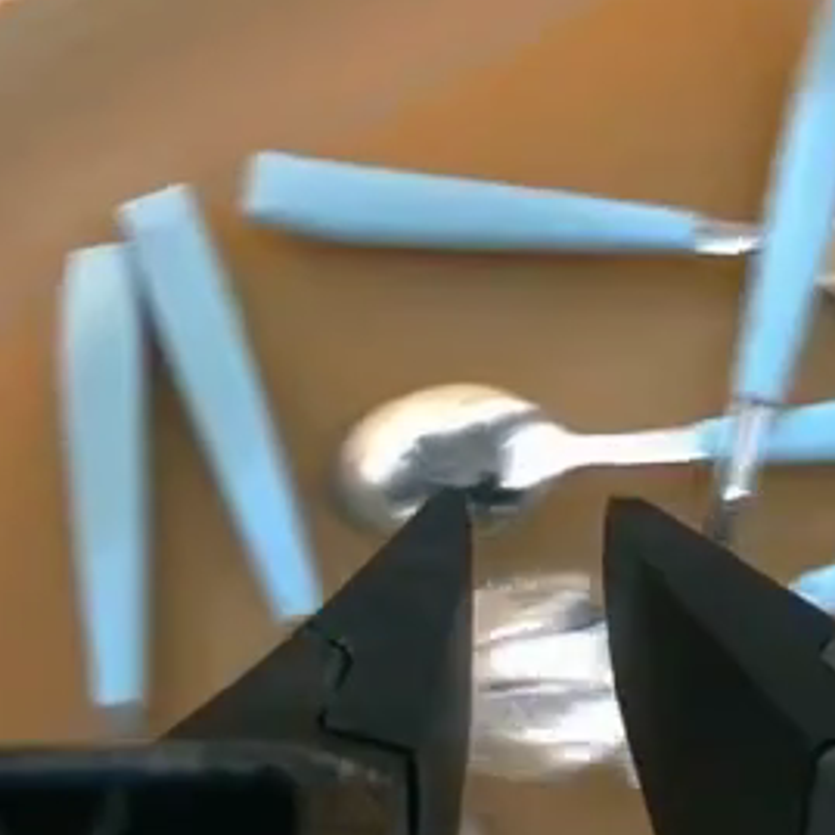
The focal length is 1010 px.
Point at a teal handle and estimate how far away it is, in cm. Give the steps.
Location: (333, 200)
Edge pixels: (248, 189), (691, 249)
Apparent size = √((691 - 248)² + (249 - 189)²) = 447 px
Actual size ≈ 8.9 cm
Depth = focal length · actual size / apparent size = 1010 · 8.9 / 447 = 20.1 cm
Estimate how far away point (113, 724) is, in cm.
18.2
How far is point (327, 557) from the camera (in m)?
0.188
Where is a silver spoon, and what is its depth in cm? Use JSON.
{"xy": [457, 436], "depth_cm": 18.9}
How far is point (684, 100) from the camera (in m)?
0.216
